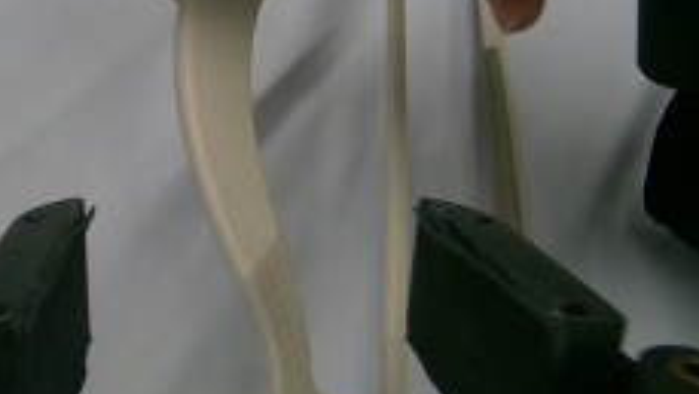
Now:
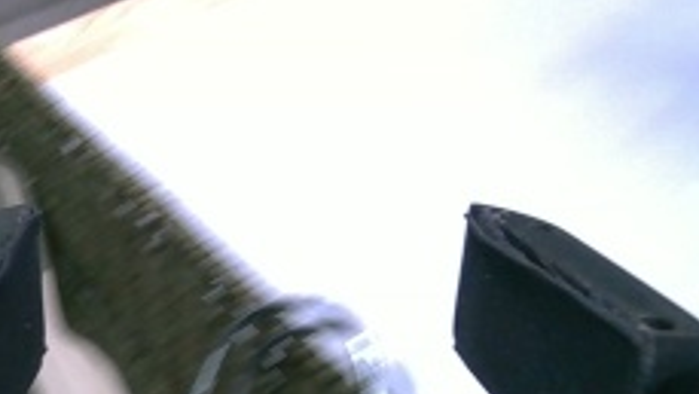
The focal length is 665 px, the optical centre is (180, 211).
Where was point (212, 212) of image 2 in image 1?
out of view
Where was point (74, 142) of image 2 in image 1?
out of view
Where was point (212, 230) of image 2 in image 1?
out of view
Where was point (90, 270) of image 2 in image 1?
out of view
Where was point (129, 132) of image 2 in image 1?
out of view
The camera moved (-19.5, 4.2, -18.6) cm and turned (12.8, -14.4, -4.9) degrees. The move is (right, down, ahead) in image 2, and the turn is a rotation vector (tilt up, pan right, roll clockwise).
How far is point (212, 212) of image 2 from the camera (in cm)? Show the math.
Same point in image 1: out of view, so can't triangulate
Estimated depth: about 37.7 cm
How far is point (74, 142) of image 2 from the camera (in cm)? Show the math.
Same point in image 1: out of view, so can't triangulate
Estimated depth: about 25.4 cm
